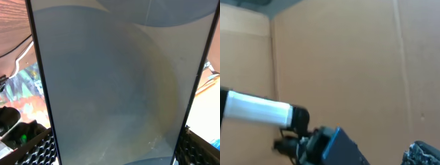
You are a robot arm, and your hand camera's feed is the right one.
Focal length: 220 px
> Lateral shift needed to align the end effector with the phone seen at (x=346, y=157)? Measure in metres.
right 0.081 m
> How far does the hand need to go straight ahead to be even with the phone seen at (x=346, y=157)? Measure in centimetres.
25.2 cm
